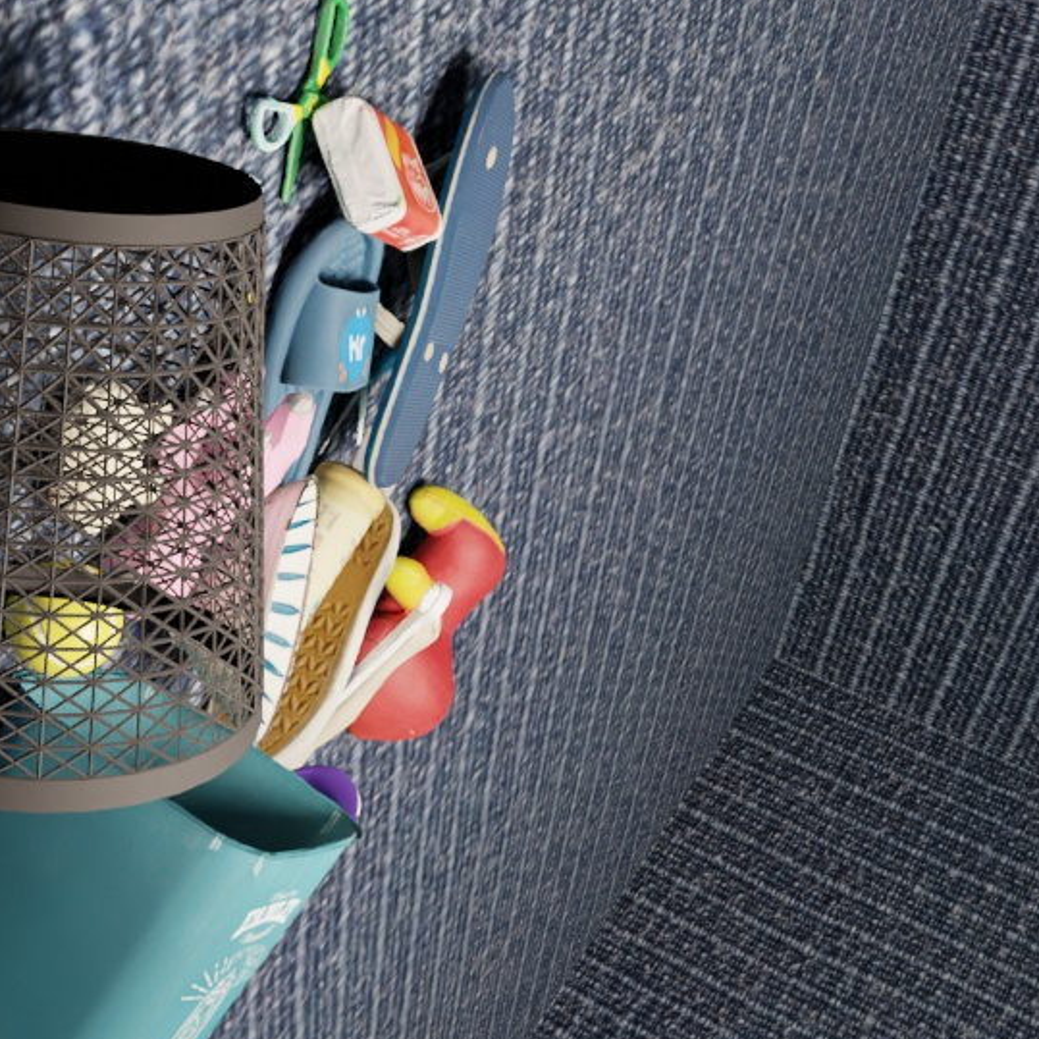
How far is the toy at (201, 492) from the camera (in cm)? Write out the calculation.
Edge pixels: (246, 374), (155, 590)
Real span parallel to the image plane ≈ 14.0 cm
Span in pixels = sqrt((246 - 155)^2 + (590 - 374)^2) = 234 px
Focal length ≈ 1770 px
Depth = focal length * real span / span in pixels = 1770 * 14.0 / 234 = 105.9 cm
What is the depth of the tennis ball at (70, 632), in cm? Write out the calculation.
Edge pixels: (1, 632), (124, 632)
Real span parallel to the image plane ≈ 6.8 cm
Span in pixels = 124 - 1 = 123 px
Depth = focal length * real span / span in pixels = 1770 * 6.8 / 123 = 97.9 cm
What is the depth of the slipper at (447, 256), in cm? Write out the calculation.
Edge pixels: (510, 76), (378, 483)
Real span parallel to the image plane ≈ 29.7 cm
Span in pixels = sqrt((510 - 378)^2 + (483 - 76)^2) = 428 px
Depth = focal length * real span / span in pixels = 1770 * 29.7 / 428 = 122.8 cm
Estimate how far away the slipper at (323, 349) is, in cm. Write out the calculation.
Edge pixels: (335, 220), (304, 473)
Real span parallel to the image plane ≈ 16.6 cm
Span in pixels = sqrt((335 - 304)^2 + (473 - 220)^2) = 255 px
Depth = focal length * real span / span in pixels = 1770 * 16.6 / 255 = 115.2 cm
